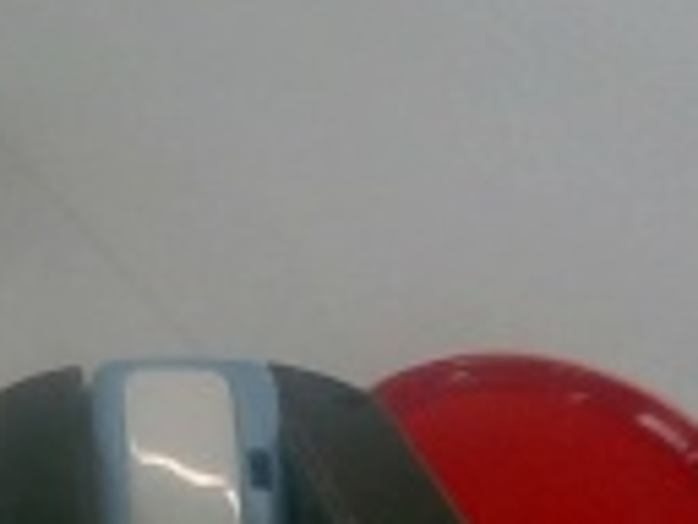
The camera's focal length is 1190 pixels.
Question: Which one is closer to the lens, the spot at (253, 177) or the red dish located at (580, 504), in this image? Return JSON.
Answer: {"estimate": "red dish located at (580, 504)"}

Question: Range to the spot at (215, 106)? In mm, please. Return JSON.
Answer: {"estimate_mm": 325}

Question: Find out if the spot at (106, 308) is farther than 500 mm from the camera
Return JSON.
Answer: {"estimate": false}

